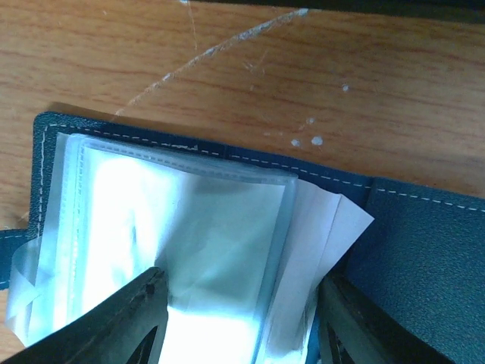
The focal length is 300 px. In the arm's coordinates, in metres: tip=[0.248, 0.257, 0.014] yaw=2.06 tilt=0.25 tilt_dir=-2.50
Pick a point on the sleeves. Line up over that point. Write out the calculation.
Sleeves: at (174, 220)
Where the gripper would land: (246, 281)
Error right in the picture: about -0.021 m
Error up in the picture: about 0.022 m
Picture right, in the arm's axes = (cos(yaw), sin(yaw)) = (cos(2.06), sin(2.06)) = (-0.470, 0.883)
Picture up, in the arm's axes = (-sin(yaw), cos(yaw)) = (-0.883, -0.470)
Move = error right * picture right + error up * picture up = -0.021 * (-0.470, 0.883) + 0.022 * (-0.883, -0.470) = (-0.010, -0.029) m
Goal = tip + move = (0.248, 0.257) + (-0.010, -0.029) = (0.238, 0.228) m
Length of the move = sqrt((-0.010)^2 + (-0.029)^2) = 0.031 m
Lined up to begin with (within 0.02 m)? 0.031 >= 0.02, so no
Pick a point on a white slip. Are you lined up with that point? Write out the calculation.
White slip: at (337, 220)
Where the gripper would land: (246, 281)
Error right in the picture: about 0.027 m
Error up in the picture: about 0.023 m
Picture right, in the arm's axes = (cos(yaw), sin(yaw)) = (cos(2.06), sin(2.06)) = (-0.470, 0.883)
Picture up, in the arm's axes = (-sin(yaw), cos(yaw)) = (-0.883, -0.470)
Move = error right * picture right + error up * picture up = 0.027 * (-0.470, 0.883) + 0.023 * (-0.883, -0.470) = (-0.033, 0.013) m
Goal = tip + move = (0.248, 0.257) + (-0.033, 0.013) = (0.215, 0.270) m
Length of the move = sqrt((-0.033)^2 + 0.013^2) = 0.035 m
Lined up (within 0.02 m)? 0.035 >= 0.02, so no
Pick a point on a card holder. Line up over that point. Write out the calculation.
Card holder: at (424, 250)
Where the gripper would land: (246, 281)
Error right in the picture: about 0.055 m
Error up in the picture: about 0.012 m
Picture right, in the arm's axes = (cos(yaw), sin(yaw)) = (cos(2.06), sin(2.06)) = (-0.470, 0.883)
Picture up, in the arm's axes = (-sin(yaw), cos(yaw)) = (-0.883, -0.470)
Move = error right * picture right + error up * picture up = 0.055 * (-0.470, 0.883) + 0.012 * (-0.883, -0.470) = (-0.036, 0.043) m
Goal = tip + move = (0.248, 0.257) + (-0.036, 0.043) = (0.212, 0.300) m
Length of the move = sqrt((-0.036)^2 + 0.043^2) = 0.056 m
Lined up to begin with (within 0.02 m)? 0.056 >= 0.02, so no
